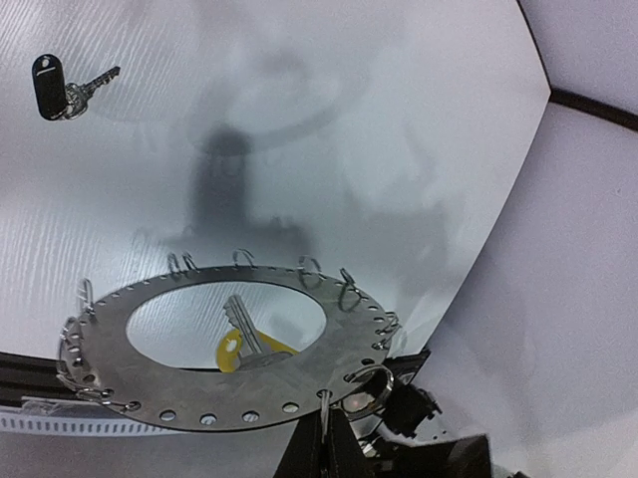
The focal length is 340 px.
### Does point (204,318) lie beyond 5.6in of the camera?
yes

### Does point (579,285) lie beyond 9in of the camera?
yes

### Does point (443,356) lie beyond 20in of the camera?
yes

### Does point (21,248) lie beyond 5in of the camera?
yes

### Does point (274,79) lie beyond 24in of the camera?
no

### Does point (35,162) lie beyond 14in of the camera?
no

